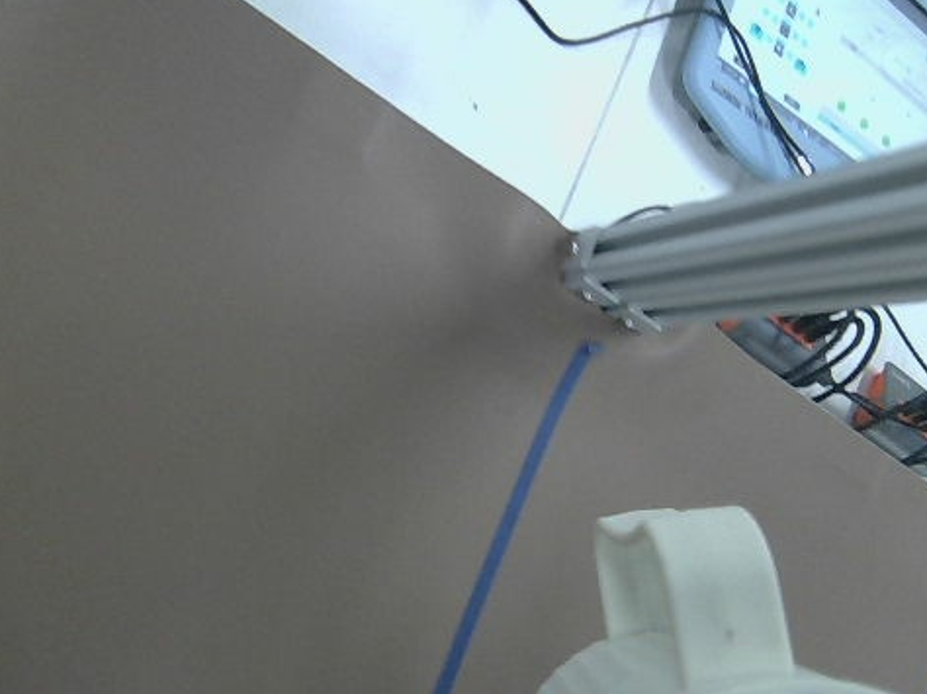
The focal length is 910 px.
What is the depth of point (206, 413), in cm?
42.8
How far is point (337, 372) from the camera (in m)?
0.457
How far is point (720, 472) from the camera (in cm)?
57.8
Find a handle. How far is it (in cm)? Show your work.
Position in the image: (691, 575)
Opposite edges: (681, 513), (704, 680)
Apparent size = sqrt((704 - 681)^2 + (680 - 513)^2) = 169 px
True size: about 3.5 cm
Depth = focal length * true size / apparent size = 910 * 3.5 / 169 = 18.8 cm
